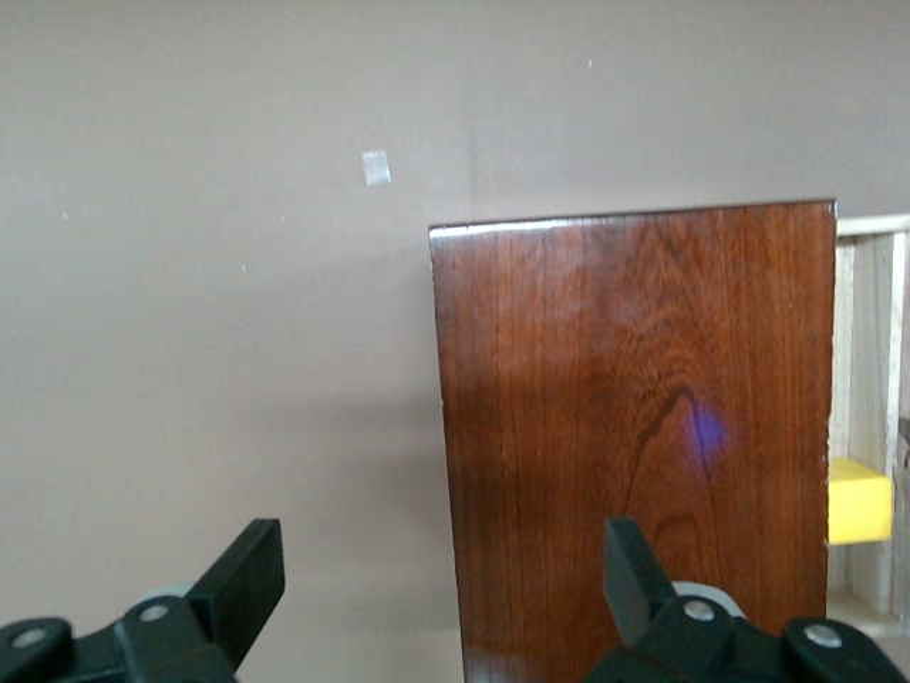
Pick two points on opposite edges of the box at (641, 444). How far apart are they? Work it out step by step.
Physical size ≈ 25.2 cm
Edge pixels: (446, 457), (828, 432)
Apparent size = √((828 - 446)² + (457 - 432)²) = 383 px
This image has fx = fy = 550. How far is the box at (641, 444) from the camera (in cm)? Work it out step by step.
Distance = focal length · physical size / apparent size = 550 · 25.2 / 383 = 36.2 cm
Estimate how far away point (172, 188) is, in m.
0.54
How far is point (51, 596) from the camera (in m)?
0.60
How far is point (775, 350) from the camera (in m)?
0.35
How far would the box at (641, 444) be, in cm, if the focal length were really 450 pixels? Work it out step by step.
Distance = focal length · physical size / apparent size = 450 · 25.2 / 383 = 29.6 cm
